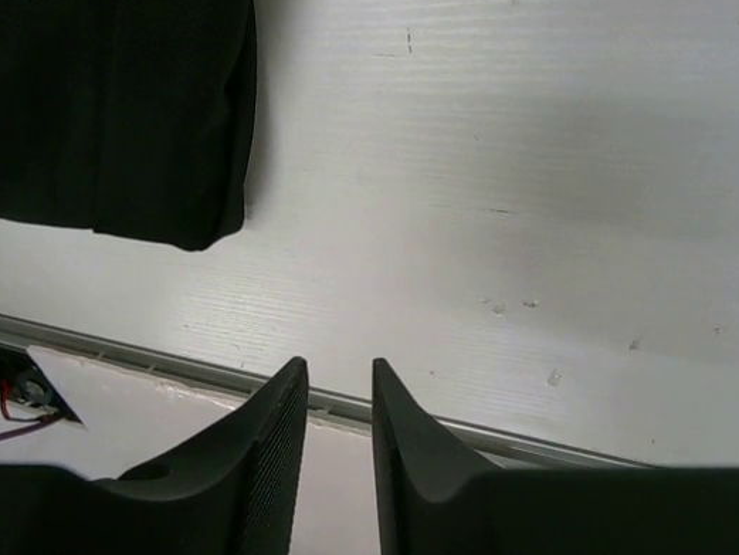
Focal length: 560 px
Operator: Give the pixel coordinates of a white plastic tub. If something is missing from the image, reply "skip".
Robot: skip
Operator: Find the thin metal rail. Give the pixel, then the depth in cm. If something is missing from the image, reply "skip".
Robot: [545, 450], 33 centimetres
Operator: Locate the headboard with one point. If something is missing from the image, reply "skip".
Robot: skip
